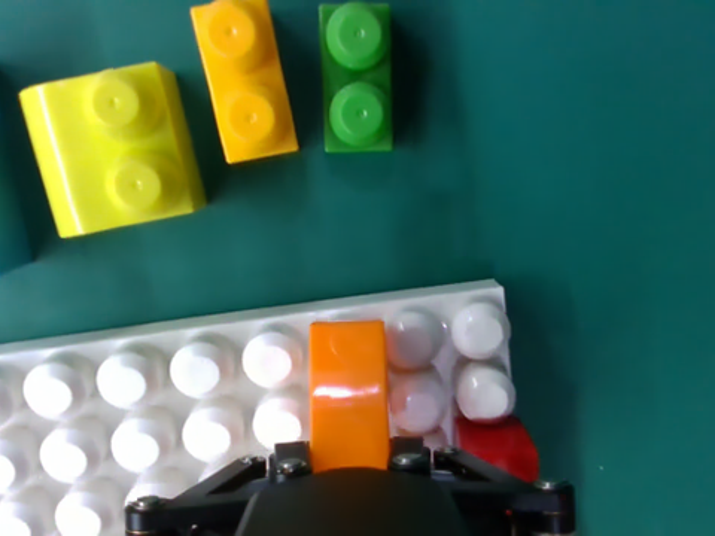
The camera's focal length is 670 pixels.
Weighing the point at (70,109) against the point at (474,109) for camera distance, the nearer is the point at (70,109).
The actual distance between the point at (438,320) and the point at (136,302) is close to 14.9cm.
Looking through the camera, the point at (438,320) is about 30.9cm away.
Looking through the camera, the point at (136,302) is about 33.3cm away.
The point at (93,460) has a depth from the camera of 30.7cm.
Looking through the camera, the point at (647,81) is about 33.0cm away.
